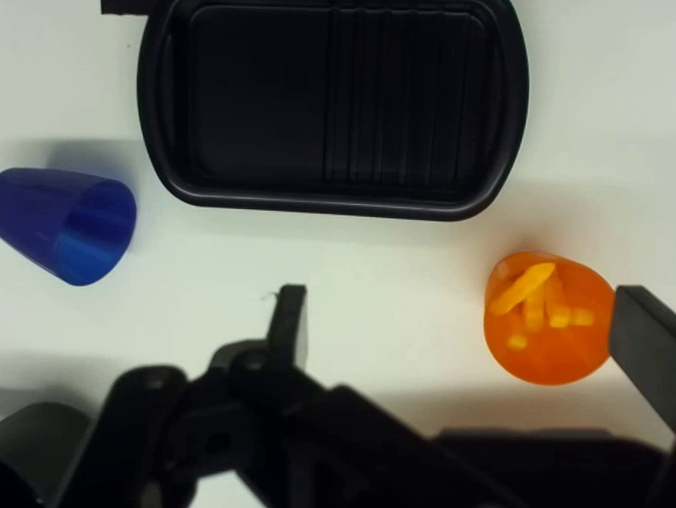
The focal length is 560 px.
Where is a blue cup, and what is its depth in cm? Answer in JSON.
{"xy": [58, 213], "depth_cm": 35.9}
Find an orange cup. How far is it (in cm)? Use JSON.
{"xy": [548, 335], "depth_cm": 37.2}
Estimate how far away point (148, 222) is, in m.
0.432
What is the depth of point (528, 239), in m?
0.408
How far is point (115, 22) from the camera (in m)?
0.409
